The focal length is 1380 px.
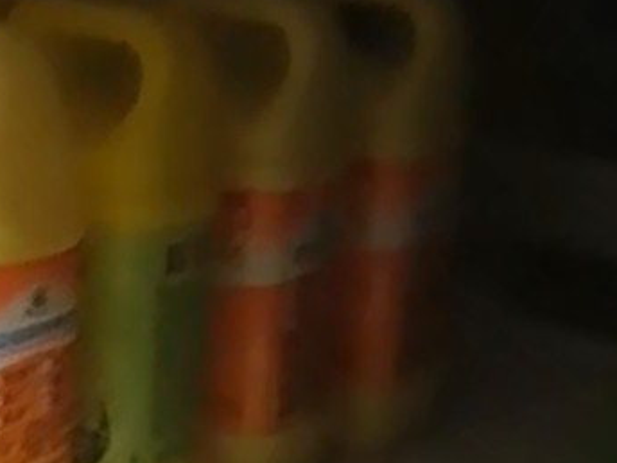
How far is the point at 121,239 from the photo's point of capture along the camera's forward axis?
1.634 feet

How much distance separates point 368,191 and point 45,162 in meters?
0.190

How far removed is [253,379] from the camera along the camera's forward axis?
1.881 ft

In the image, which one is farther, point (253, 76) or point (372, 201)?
point (372, 201)

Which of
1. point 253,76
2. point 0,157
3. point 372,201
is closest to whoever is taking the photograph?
point 0,157

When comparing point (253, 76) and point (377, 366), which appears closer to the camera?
point (253, 76)

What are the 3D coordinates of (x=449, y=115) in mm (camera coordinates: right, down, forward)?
(61, -51, 631)

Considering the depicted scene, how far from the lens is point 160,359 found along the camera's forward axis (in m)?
0.524

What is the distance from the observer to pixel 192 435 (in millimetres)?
560

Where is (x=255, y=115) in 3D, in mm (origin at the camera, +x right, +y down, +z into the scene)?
(-21, -46, 549)

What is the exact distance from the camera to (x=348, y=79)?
59.4 cm

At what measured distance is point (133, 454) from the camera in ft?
1.739

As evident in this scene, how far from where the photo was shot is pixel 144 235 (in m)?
0.505

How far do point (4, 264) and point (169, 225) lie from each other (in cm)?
7.6

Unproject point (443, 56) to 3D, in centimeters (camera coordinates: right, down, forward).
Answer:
(5.8, -7.6, 61.6)

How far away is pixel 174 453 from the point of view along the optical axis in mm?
556

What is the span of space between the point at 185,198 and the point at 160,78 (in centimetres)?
4.6

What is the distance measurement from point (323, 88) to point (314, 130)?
1.8 centimetres

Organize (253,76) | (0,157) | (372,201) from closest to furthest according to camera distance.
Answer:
(0,157)
(253,76)
(372,201)

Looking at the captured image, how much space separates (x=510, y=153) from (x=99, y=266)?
43.0 cm

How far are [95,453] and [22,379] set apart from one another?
0.070 m

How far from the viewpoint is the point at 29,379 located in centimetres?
47.3
